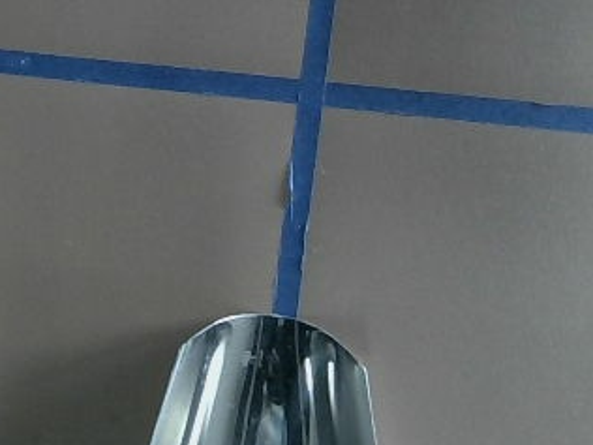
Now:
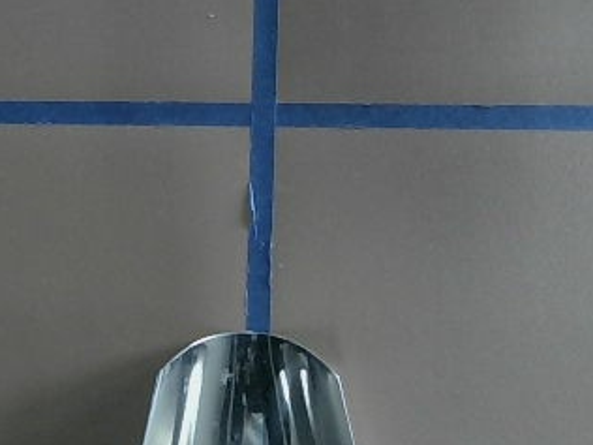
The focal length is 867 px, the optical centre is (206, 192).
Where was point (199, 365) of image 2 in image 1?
[222, 344]
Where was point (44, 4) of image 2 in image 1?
out of view
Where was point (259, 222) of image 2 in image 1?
[297, 203]
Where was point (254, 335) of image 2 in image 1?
[280, 318]
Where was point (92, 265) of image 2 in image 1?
[120, 231]
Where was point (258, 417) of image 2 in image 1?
[277, 406]
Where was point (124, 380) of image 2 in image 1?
[143, 352]
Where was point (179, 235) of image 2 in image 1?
[212, 209]
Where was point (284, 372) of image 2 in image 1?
[309, 360]
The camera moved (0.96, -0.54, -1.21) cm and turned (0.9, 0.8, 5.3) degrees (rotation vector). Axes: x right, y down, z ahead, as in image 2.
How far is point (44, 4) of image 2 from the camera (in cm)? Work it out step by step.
Match in image 1: out of view, so can't triangulate
Estimated depth ≈ 37.1 cm
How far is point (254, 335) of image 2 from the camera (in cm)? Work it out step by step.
Match in image 1: (280, 318)
Lens distortion: small
Without the rotation = (280, 318) rotated by (-0.9, -0.8, -5.3) degrees = (280, 325)
Disparity in x = 280 - 254 = 26 px
Pixels from centre = 280 - 206 = 74 px
Depth = (focal length * move right - pixels from centre * move ahead) / disparity = (867 * 0.96 - 74 * (-1.21)) / 26 = (832.32 - (-89.54)) / 26 = 921.86 / 26 = 35.5 cm
